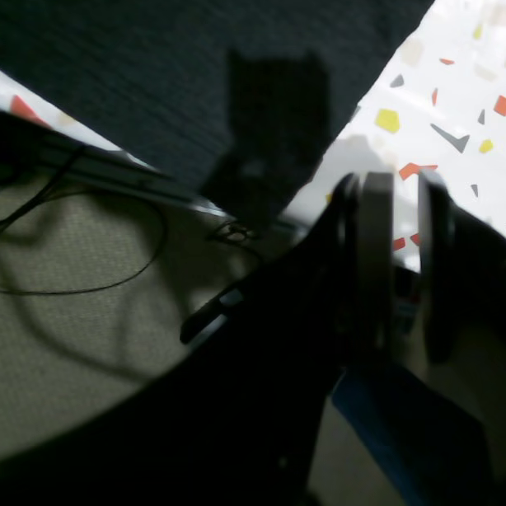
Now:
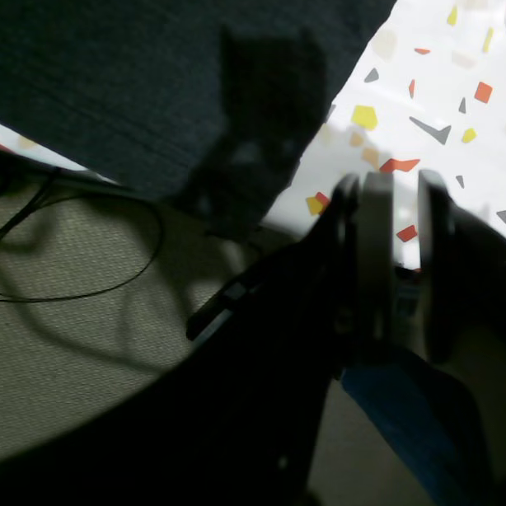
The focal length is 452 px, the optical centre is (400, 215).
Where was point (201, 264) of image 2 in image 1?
[201, 268]
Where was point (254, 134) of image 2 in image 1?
[282, 128]
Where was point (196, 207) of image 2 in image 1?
[220, 194]
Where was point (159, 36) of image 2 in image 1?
[201, 28]
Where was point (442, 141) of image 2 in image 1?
[460, 149]
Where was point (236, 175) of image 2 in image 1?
[262, 167]
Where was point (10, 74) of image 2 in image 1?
[57, 53]
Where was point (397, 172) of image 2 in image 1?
[415, 177]
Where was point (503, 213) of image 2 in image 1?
out of view
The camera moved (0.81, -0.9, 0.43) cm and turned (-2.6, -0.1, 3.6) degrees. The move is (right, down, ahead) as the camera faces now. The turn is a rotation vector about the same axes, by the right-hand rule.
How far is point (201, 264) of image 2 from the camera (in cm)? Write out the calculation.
Match in image 1: (201, 268)
Lens distortion: small
Without the rotation = (201, 268) rotated by (2.6, 0.1, -3.6) degrees = (206, 260)
Disparity in x = 206 - 201 = 5 px, too small to triangulate
Estimated depth: about 88.5 cm
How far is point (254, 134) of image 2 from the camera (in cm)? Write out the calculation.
Match in image 1: (282, 128)
Lens distortion: small
Without the rotation = (282, 128) rotated by (2.6, 0.1, -3.6) degrees = (276, 114)
Disparity in x = 276 - 254 = 22 px
Pixels from centre = 276 - 400 = -124 px
Depth = (focal length * move right - pixels from centre * move ahead) / disparity = (452 * 0.81 - (-124) * 0.43) / 22 = (366.12 - (-53.32)) / 22 = 419.44 / 22 = 19.1 cm
